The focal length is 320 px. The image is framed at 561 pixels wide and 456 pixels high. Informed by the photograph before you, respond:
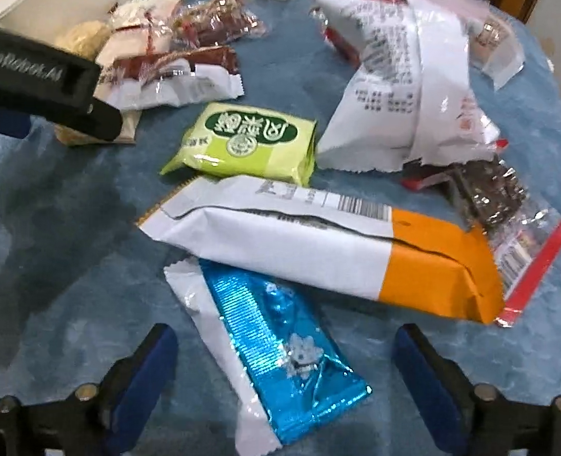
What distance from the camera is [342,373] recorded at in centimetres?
9.8

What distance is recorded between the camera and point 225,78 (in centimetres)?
16.9

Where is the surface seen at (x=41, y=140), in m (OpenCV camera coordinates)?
(-0.167, -0.063, 0.166)

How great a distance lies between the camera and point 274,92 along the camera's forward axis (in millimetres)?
173

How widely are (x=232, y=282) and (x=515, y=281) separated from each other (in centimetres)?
13.5

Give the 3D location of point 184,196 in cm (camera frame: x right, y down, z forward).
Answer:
(-3.7, -1.2, 11.8)

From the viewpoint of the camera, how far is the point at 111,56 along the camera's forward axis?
0.182 m

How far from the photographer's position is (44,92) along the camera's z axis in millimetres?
73

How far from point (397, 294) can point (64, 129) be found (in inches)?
7.56

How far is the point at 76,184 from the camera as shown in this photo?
14.9 cm

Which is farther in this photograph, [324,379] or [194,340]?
[194,340]

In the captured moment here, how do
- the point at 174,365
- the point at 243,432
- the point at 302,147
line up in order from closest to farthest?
the point at 243,432, the point at 174,365, the point at 302,147

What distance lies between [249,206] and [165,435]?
3.81 inches

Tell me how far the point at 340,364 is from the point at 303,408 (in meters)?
0.020

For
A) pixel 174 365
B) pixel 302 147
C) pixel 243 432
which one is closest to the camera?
pixel 243 432

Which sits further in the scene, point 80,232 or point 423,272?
point 80,232

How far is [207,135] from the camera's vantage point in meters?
0.139

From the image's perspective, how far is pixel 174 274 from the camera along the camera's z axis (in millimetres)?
116

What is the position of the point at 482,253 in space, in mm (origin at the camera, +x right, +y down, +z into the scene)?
(73, 8, 96)

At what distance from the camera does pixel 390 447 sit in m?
0.096

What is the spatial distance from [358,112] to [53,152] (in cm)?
18.4

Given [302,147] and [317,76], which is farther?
[317,76]

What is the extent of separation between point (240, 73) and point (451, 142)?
13.3cm
